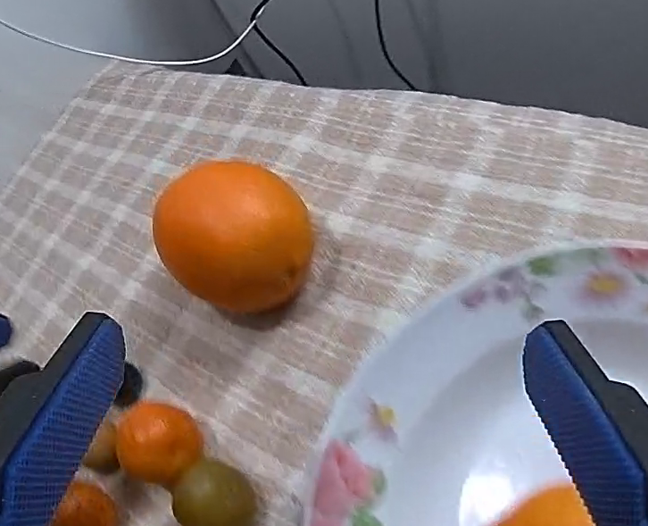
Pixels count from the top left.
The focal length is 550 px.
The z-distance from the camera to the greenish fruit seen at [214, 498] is 19.3 cm.
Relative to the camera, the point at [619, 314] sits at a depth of 17.3 cm.
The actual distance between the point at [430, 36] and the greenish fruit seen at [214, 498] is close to 40.1 cm.
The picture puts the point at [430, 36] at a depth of 44.1 cm.
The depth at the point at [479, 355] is 18.9 cm.
